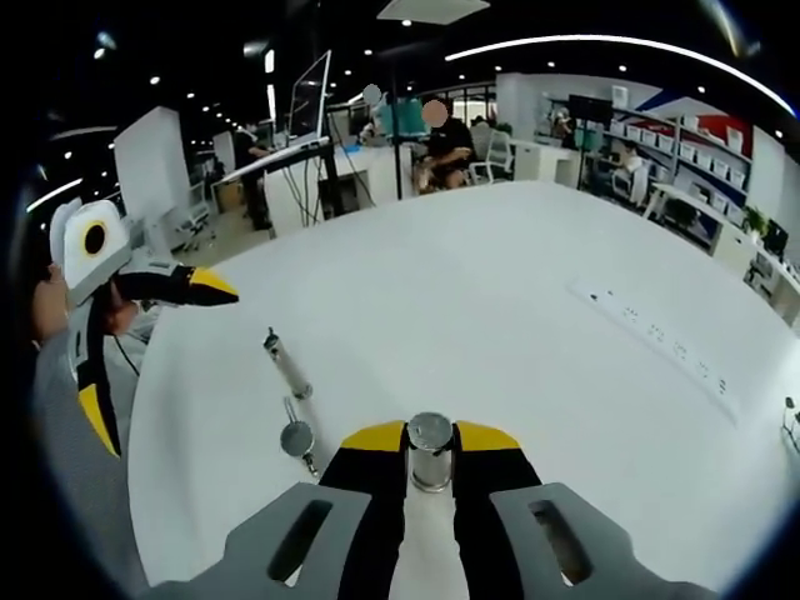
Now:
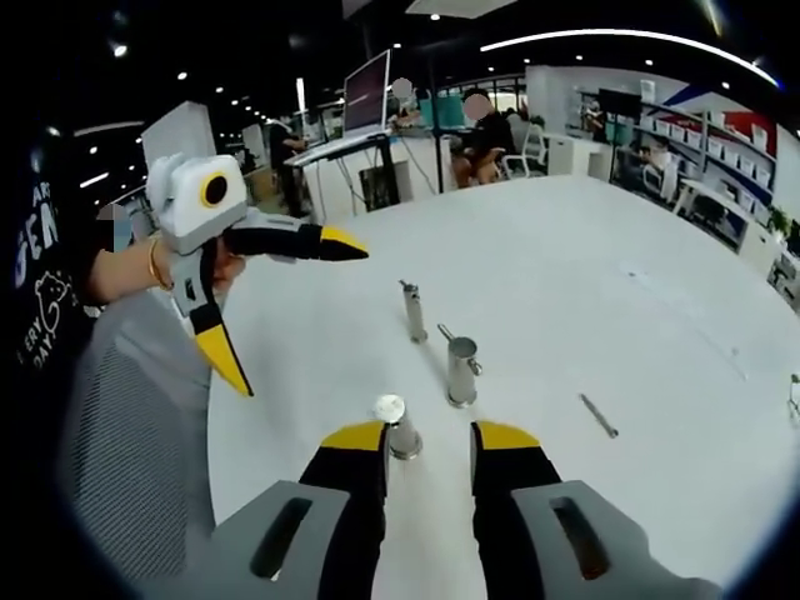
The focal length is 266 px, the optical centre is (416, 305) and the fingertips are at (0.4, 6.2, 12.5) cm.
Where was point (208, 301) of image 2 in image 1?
[89, 357]
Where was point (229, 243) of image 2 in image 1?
[119, 288]
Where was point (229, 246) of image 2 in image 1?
[120, 292]
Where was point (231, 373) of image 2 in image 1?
[101, 432]
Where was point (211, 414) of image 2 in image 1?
[131, 457]
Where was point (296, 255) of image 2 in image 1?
[173, 300]
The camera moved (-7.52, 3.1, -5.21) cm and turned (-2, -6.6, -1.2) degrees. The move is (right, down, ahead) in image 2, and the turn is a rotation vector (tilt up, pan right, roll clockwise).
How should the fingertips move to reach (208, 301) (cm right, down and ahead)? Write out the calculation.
Same point in image 1: (89, 357)
Lens distortion: too large to triangulate
Estimated depth: about 14.4 cm
Right of the camera: about -14.6 cm
Down from the camera: about -0.2 cm
Offset = (right, down, depth) - fingertips = (-14.6, -0.2, 14.4) - (0.4, 6.2, 12.5) = (-15.0, -6.4, 1.9) cm
If I closed now, would that point be between the fingertips? no
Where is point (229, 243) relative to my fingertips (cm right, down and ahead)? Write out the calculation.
Same point in image 1: (119, 288)
Lens distortion: too large to triangulate
Estimated depth: about 19.3 cm
Right of the camera: about -17.0 cm
Down from the camera: about -5.7 cm
Offset = (right, down, depth) - fingertips = (-17.0, -5.7, 19.3) - (0.4, 6.2, 12.5) = (-17.4, -11.9, 6.8) cm
If I closed now, would that point be between the fingertips? no
